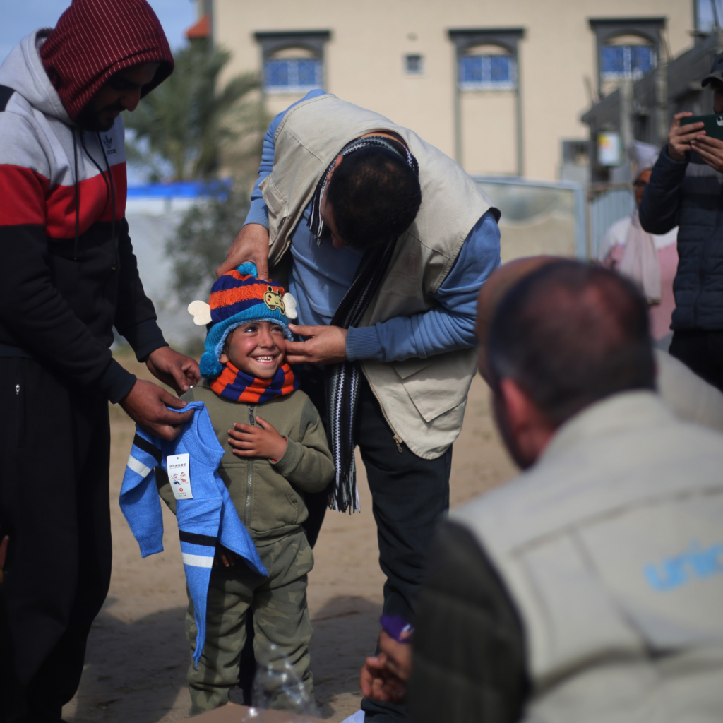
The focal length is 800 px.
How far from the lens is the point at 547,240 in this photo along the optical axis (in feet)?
51.0

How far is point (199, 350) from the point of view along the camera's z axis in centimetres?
1377

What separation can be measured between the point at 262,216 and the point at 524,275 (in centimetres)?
173

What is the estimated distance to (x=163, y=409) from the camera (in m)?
2.46

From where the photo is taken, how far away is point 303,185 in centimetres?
273

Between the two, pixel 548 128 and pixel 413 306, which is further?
pixel 548 128

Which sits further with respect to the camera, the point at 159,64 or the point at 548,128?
the point at 548,128

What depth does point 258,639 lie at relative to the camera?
286 cm

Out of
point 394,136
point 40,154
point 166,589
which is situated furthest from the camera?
point 166,589

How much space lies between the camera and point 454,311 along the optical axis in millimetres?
2725

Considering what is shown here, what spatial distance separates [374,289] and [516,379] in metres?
1.62

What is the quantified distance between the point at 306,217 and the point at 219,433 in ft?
2.71

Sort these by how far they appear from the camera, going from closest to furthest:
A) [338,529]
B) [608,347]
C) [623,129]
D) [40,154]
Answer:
[608,347], [40,154], [338,529], [623,129]

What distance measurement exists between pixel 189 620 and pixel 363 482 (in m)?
4.62

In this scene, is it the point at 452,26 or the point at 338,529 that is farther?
the point at 452,26

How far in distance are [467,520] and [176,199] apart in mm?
14817

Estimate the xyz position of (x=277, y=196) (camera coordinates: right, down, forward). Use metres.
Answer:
(-0.30, -0.59, 2.89)

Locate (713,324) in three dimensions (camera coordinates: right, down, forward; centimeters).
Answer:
(147, -15, 336)

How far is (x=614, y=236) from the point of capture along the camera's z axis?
5852 millimetres

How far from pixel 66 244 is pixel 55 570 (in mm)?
961

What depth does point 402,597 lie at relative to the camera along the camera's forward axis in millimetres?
2861

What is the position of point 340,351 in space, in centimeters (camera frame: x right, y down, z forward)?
(-7, -3, 273)

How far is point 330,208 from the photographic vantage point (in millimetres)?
2408
